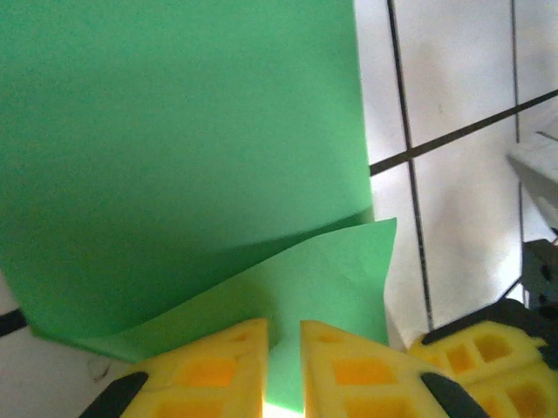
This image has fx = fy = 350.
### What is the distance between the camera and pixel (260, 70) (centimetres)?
9.0

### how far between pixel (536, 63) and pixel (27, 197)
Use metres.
0.248

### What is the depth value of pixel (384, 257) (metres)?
0.123

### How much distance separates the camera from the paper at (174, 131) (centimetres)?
7.8

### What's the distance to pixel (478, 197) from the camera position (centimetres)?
16.7

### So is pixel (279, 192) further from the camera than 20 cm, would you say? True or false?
False.

